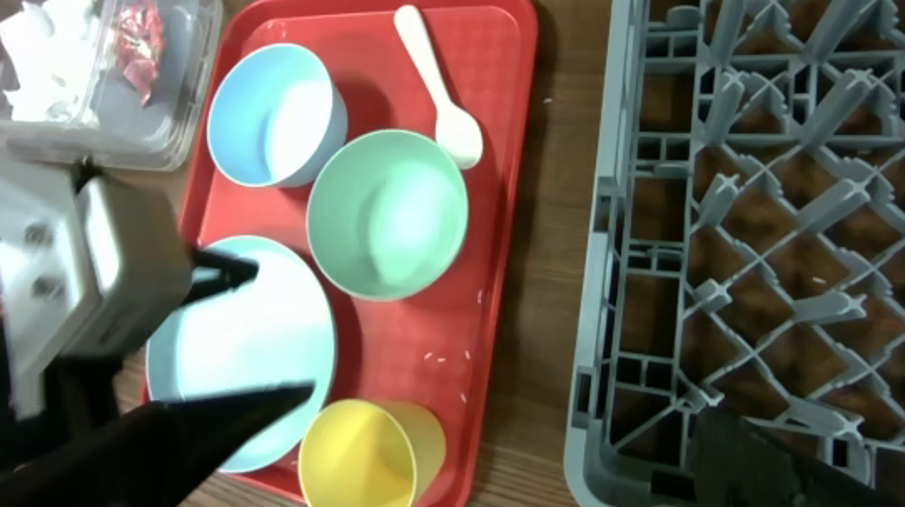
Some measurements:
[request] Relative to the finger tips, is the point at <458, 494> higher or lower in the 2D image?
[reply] Lower
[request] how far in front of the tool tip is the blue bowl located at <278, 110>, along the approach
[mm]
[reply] 404 mm
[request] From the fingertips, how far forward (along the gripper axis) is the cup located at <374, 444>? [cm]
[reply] 20.1 cm
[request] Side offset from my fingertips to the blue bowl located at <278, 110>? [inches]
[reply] Left 5.5 in
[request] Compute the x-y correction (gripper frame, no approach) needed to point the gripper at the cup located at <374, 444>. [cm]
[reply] Left 4.1 cm, down 21.1 cm
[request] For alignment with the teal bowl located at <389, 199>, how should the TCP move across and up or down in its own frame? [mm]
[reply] Left 37 mm, down 82 mm
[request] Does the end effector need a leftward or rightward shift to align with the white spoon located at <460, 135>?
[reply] Right
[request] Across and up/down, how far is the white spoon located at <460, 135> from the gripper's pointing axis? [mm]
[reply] Right 17 mm, down 33 mm
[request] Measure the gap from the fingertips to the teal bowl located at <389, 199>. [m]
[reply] 0.336 m
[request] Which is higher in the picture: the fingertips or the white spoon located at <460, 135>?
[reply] The white spoon located at <460, 135>
